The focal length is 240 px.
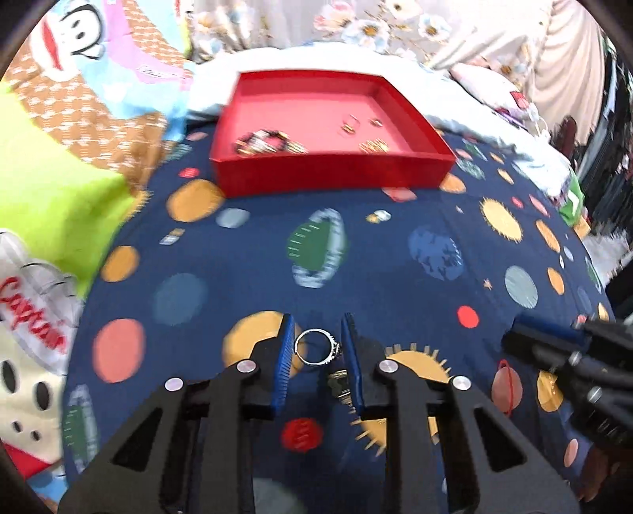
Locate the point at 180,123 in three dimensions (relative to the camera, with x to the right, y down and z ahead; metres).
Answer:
(-0.219, -0.216, 0.305)

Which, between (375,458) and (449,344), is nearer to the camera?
(375,458)

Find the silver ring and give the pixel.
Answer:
[317, 347]

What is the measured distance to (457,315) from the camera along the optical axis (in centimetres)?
15.4

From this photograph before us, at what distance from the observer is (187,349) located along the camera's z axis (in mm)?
127

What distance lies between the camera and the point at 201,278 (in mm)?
160

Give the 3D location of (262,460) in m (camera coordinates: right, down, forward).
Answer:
(-0.029, 0.107, 0.092)

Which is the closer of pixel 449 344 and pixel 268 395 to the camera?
pixel 268 395

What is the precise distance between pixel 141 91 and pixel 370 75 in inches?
15.44

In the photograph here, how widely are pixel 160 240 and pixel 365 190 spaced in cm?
19.7

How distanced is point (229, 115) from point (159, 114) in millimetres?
126

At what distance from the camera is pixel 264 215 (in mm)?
203

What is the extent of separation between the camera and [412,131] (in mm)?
279

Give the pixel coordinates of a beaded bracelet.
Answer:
(263, 141)

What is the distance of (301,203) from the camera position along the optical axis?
0.214 m

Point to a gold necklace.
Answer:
(341, 389)

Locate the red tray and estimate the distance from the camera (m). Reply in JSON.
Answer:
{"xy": [332, 174], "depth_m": 0.211}

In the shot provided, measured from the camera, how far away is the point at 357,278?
0.170 meters

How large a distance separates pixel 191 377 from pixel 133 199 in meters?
0.221

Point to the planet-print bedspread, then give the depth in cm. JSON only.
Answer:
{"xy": [396, 276], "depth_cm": 17.2}

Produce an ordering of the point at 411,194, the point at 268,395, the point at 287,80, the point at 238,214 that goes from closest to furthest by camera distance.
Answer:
the point at 268,395 < the point at 238,214 < the point at 411,194 < the point at 287,80

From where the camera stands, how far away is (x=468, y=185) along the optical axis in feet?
0.873
